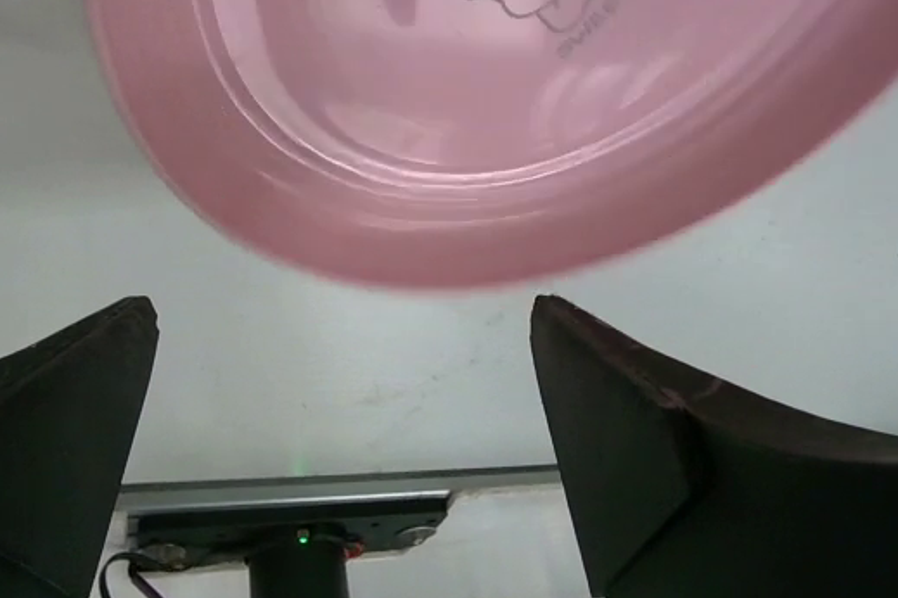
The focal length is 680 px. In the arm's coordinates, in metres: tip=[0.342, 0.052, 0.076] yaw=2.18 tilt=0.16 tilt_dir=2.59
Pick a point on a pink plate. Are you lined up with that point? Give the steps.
Pink plate: pixel (426, 49)
Where the gripper would land: (312, 137)
Offset right in the image ≈ 0.031 m
Offset up in the image ≈ 0.026 m
Image right, in the arm's axes = (cos(yaw), sin(yaw)) = (cos(2.18), sin(2.18)) = (-0.572, 0.820)
Image up, in the arm's axes = (-sin(yaw), cos(yaw)) = (-0.820, -0.572)
Move = offset right * image right + offset up * image up = 0.031 * (-0.572, 0.820) + 0.026 * (-0.820, -0.572) = (-0.039, 0.011) m
Goal = tip + move = (0.342, 0.052) + (-0.039, 0.011) = (0.303, 0.063) m
Distance to move = sqrt((-0.039)^2 + 0.011^2) = 0.041 m
Lined up (within 0.02 m)? 0.041 >= 0.02, so no
